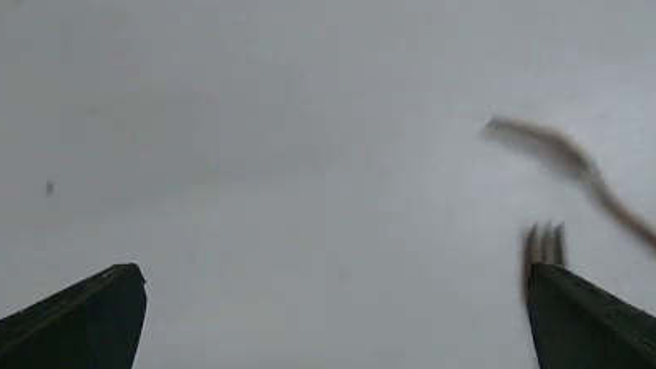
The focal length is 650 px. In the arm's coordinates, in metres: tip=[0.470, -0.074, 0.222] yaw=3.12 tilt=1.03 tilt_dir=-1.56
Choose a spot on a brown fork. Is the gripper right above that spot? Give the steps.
Brown fork: at (545, 240)
Spot straight below the gripper: (366, 290)
Error right in the picture: about 0.097 m
Error up in the picture: about 0.026 m
Picture right, in the arm's axes = (cos(yaw), sin(yaw)) = (cos(3.12), sin(3.12)) = (-1.000, 0.022)
Picture up, in the arm's axes = (-sin(yaw), cos(yaw)) = (-0.022, -1.000)
Move = error right * picture right + error up * picture up = 0.097 * (-1.000, 0.022) + 0.026 * (-0.022, -1.000) = (-0.098, -0.024) m
Goal = tip + move = (0.470, -0.074) + (-0.098, -0.024) = (0.372, -0.098) m
Length of the move = sqrt((-0.098)^2 + (-0.024)^2) = 0.101 m
Lined up (within 0.02 m)? 0.101 >= 0.02, so no
